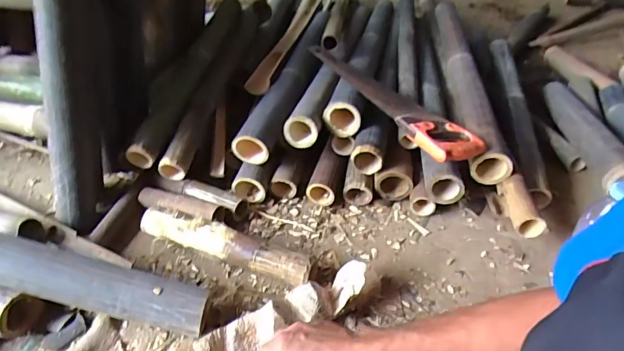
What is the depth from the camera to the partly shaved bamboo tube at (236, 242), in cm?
77.8
